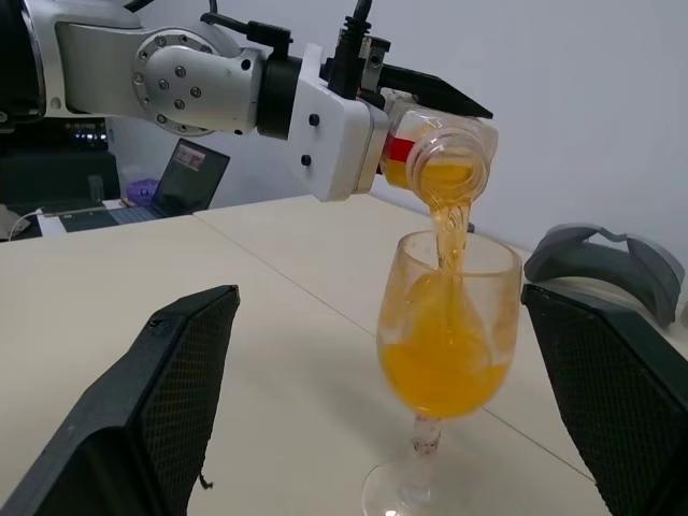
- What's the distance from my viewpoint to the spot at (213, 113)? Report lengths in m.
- approx. 0.224 meters
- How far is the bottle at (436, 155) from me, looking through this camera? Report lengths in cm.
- approx. 19.2 centimeters
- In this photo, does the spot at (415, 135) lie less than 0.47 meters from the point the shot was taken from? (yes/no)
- yes
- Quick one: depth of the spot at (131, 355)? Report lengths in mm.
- approx. 67 millimeters
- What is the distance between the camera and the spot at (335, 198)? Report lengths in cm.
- approx. 19.2 centimeters
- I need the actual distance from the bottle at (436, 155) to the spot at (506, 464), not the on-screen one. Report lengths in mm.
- approx. 216 millimeters
